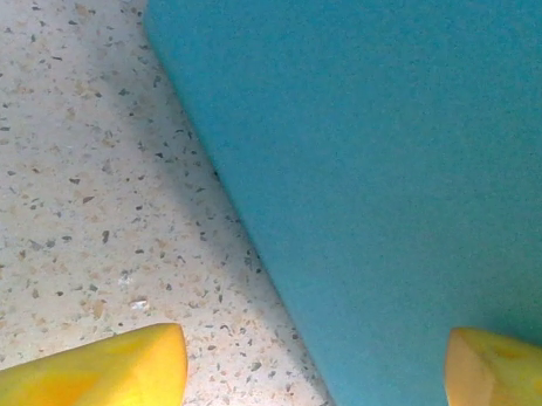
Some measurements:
[request] From this vantage point, how far off is pixel (39,371) (centimetres)?
[reply] 7.5 cm or so.
[request] closer one? pixel (139,188) / pixel (473,218)
[reply] Pretty sure it's pixel (473,218).
[request] how far apart pixel (344,350) and pixel (139,188)
In centimetres, please.
[reply] Approximately 9.4 cm.
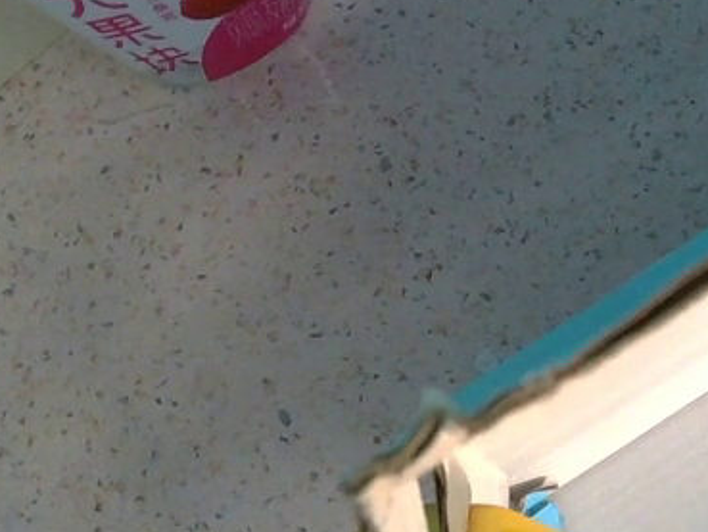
[request] From this vantage point, how far off is pixel (699,83) (centimetres)?
[reply] 22.4 cm or so.
[request] closer one? pixel (323,179) / pixel (559,498)
[reply] Pretty sure it's pixel (559,498).
[request] how far apart pixel (164,267) and pixel (323,179)
In centimetres, please.
[reply] Approximately 5.9 cm.
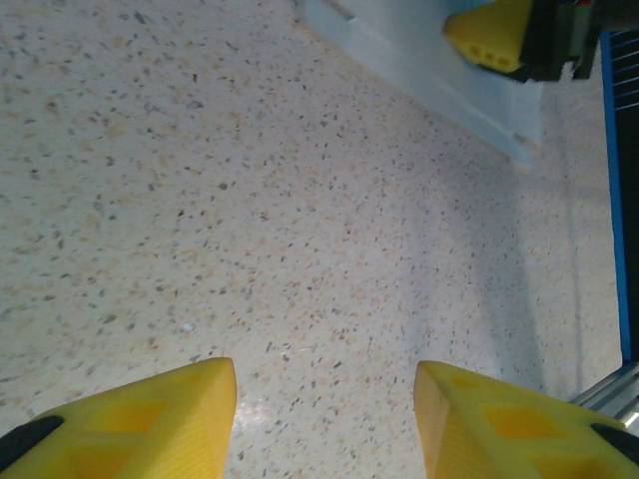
[request] From this vantage point, how far off is pixel (59,209) (centimetres)?
[reply] 13.5 cm or so.
[request] closer one? pixel (544,355) / pixel (96,58)
[reply] Pretty sure it's pixel (96,58).
[request] how far apart pixel (59,209) and pixel (357,57)
In centimetres, please.
[reply] Approximately 17.8 cm.
